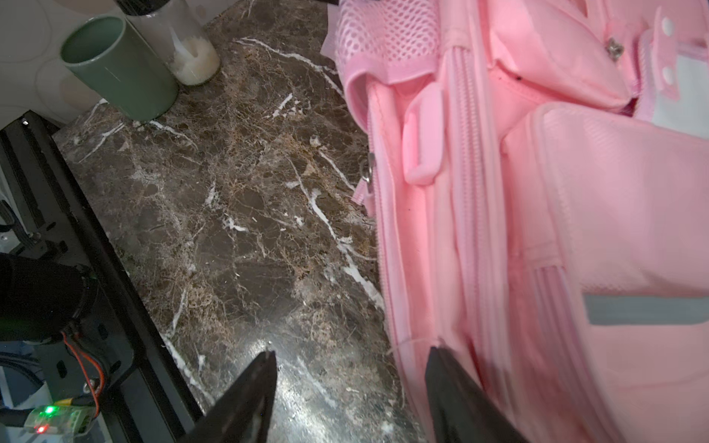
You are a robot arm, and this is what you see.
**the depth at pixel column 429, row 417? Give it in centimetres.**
approx. 9.9cm

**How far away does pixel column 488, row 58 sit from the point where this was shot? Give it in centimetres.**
approx. 13.5cm

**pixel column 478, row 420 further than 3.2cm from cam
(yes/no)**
yes

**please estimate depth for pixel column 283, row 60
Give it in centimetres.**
approx. 34.5cm

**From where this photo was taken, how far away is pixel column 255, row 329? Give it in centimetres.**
approx. 22.5cm

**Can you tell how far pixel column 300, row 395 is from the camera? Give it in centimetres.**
approx. 20.4cm

